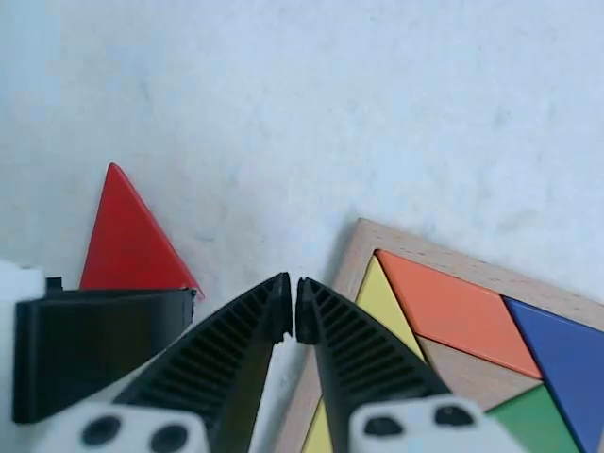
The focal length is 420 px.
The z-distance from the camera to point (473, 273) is 17 cm.
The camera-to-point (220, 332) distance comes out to 10 cm.
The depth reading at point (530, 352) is 17 cm.
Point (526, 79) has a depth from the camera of 19 cm.
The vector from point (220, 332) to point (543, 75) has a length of 18 cm.
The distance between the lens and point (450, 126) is 19 cm.
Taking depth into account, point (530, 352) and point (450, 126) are 10 cm apart.
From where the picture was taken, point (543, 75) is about 19 cm away.
